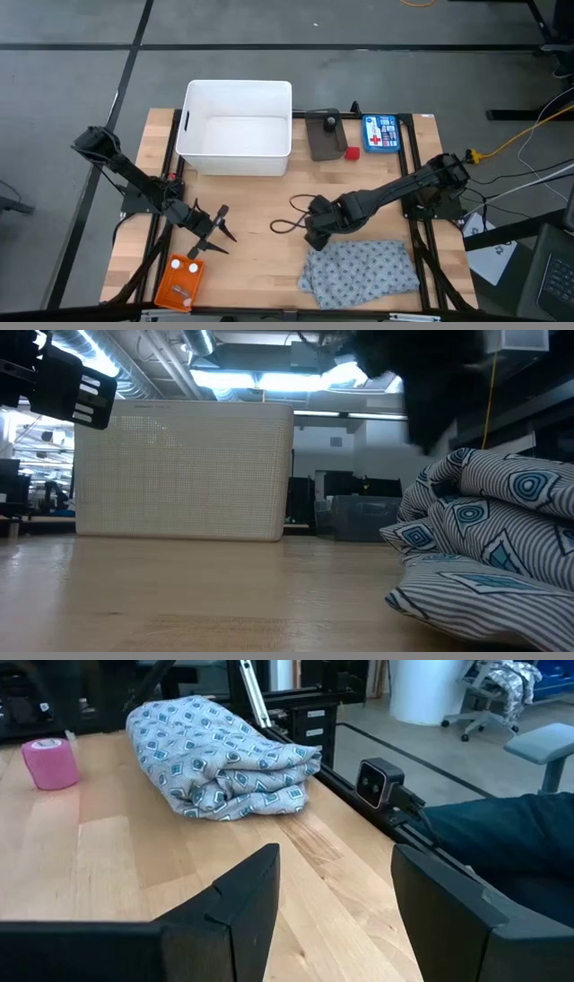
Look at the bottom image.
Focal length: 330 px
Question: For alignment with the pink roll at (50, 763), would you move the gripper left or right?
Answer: Left

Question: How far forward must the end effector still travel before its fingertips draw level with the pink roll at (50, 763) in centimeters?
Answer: 28.5 centimetres

